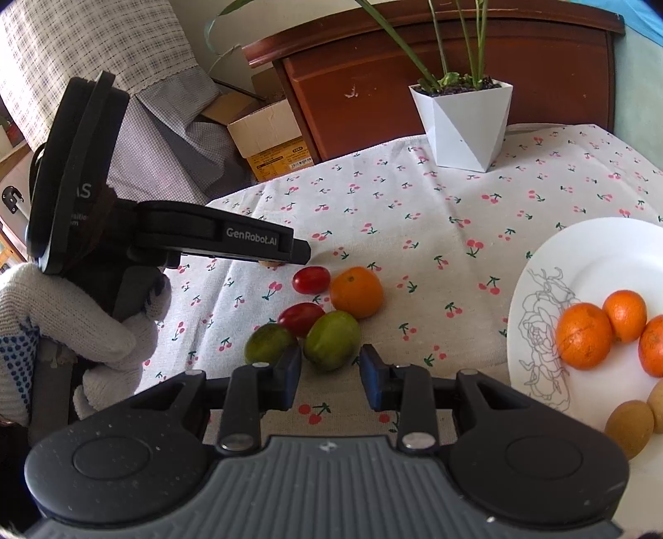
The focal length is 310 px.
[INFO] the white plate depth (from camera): 148 mm.
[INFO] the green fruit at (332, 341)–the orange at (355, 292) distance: 34 mm.
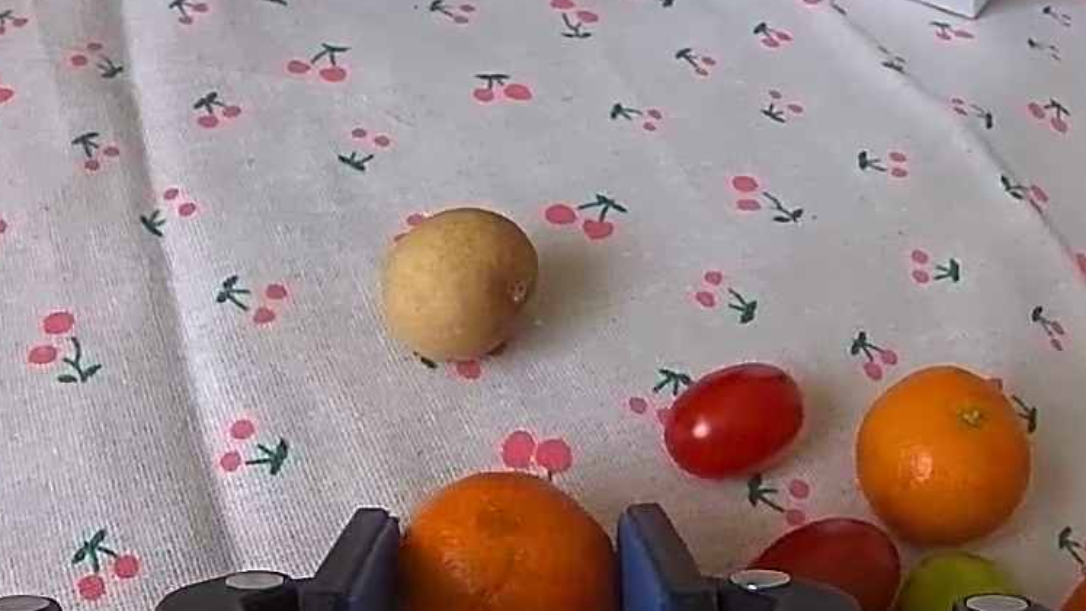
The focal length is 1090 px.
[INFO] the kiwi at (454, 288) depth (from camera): 186 mm.
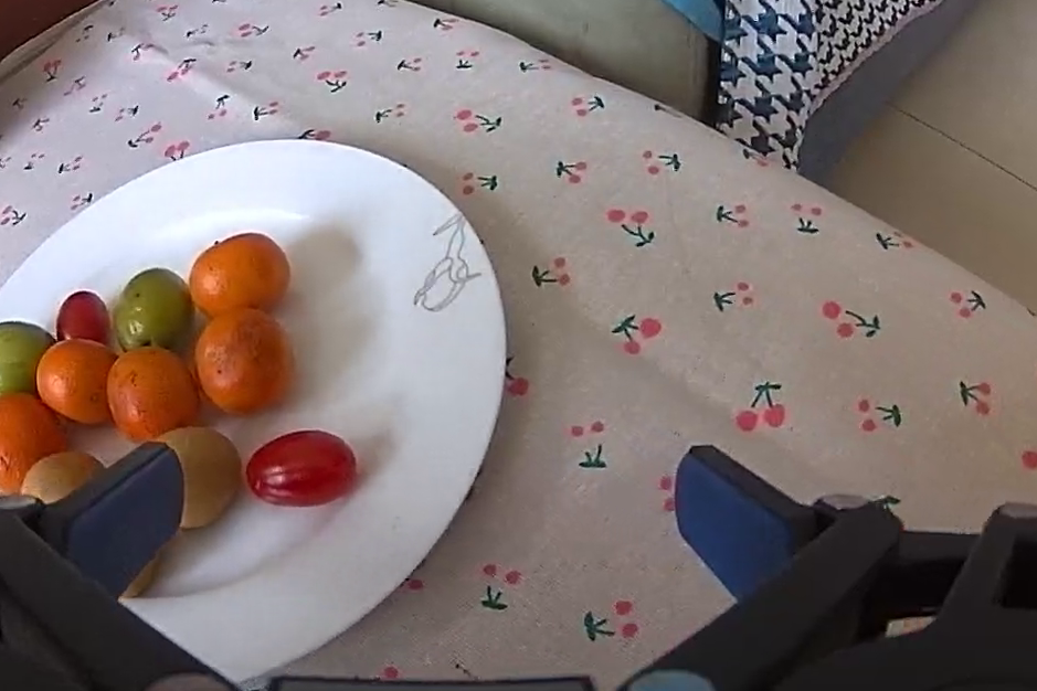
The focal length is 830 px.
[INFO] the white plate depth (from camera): 253 mm.
